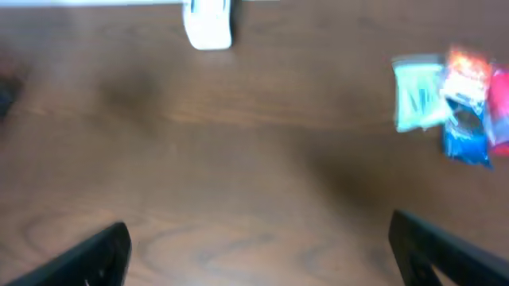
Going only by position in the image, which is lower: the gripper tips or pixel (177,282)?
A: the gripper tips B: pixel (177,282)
B
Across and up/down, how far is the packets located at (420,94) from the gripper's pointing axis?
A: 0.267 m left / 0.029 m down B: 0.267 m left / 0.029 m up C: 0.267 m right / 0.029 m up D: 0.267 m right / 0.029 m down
D
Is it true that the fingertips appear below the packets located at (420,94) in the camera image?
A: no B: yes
B
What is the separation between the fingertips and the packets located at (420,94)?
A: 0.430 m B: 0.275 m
A
